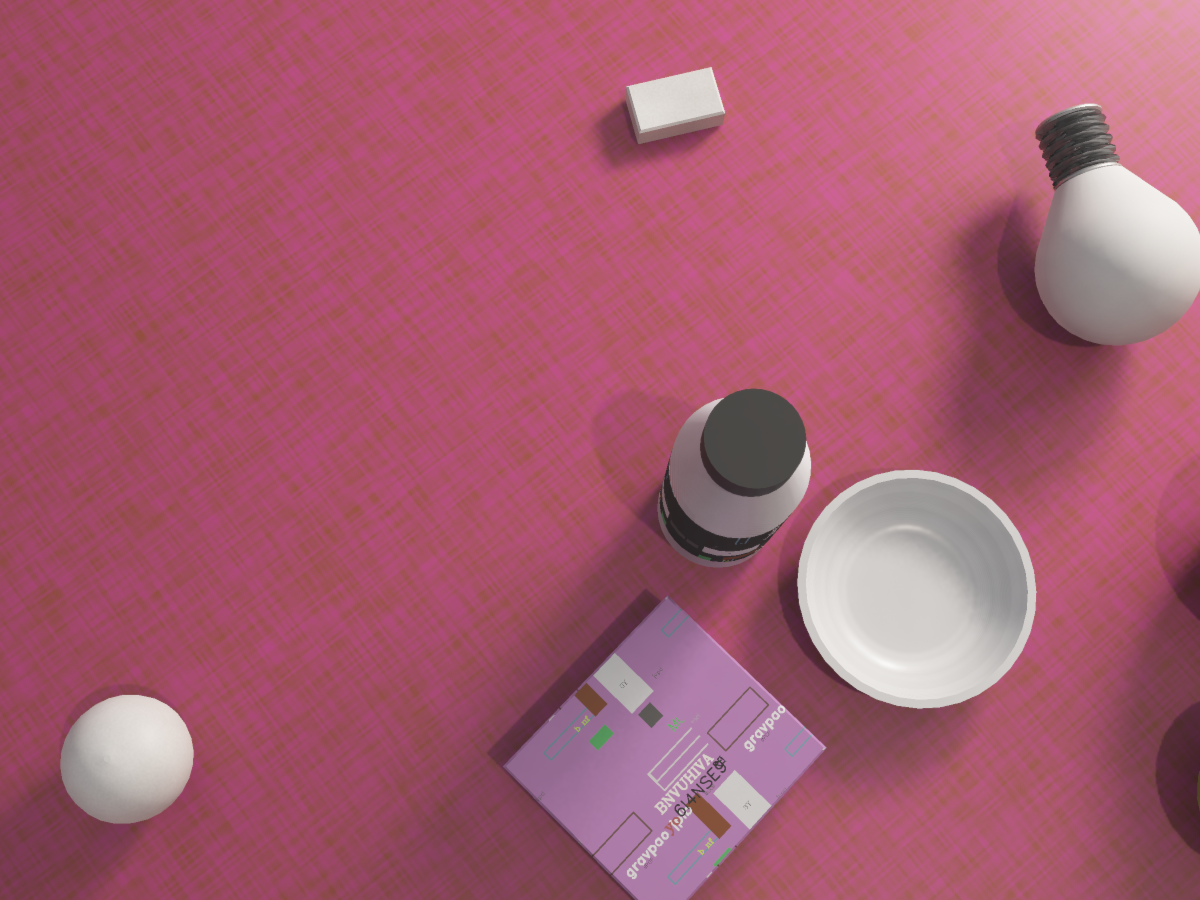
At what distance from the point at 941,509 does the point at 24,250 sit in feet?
1.185

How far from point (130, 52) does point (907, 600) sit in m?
0.371

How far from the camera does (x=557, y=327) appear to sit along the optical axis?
53.0cm

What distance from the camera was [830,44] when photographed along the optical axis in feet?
1.833

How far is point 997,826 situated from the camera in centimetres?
49.2

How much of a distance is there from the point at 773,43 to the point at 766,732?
27.4 centimetres

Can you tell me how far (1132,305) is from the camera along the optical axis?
0.485m

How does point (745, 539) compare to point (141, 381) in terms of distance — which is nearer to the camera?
point (745, 539)

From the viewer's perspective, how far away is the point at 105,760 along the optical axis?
45.0cm

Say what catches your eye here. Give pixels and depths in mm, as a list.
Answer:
- bottle [733, 477]: 402 mm
- bowl [916, 589]: 506 mm

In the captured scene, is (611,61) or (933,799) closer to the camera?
(933,799)

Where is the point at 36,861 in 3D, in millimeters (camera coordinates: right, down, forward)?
(-197, 144, 484)

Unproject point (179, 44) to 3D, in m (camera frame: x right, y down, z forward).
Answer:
(-0.168, -0.162, 0.554)

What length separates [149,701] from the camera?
47.0 centimetres

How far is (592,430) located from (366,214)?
12.3cm

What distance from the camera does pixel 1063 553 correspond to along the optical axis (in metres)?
0.514

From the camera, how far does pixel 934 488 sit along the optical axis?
50.4 cm
